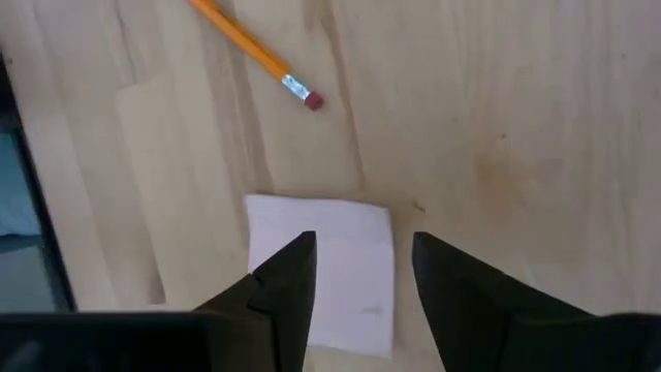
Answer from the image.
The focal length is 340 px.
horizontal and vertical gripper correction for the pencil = 58 mm left, then 71 mm up
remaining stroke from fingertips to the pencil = 77 mm
